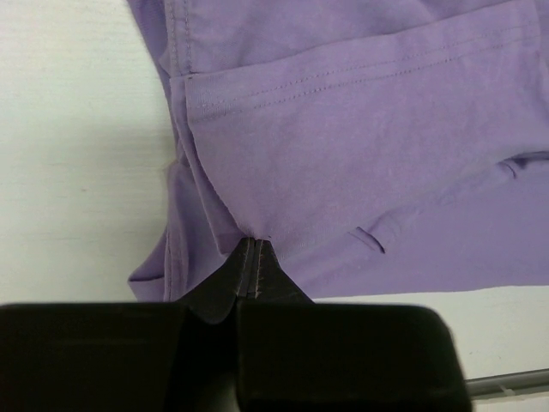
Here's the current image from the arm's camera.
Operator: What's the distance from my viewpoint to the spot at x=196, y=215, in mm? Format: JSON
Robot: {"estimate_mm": 199}
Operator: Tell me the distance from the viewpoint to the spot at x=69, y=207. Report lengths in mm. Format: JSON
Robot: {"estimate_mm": 192}
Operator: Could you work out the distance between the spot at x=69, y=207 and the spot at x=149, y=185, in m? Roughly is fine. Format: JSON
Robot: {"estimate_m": 0.05}
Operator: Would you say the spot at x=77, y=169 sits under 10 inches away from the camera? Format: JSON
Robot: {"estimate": true}
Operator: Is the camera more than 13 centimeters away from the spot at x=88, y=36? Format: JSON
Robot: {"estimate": true}
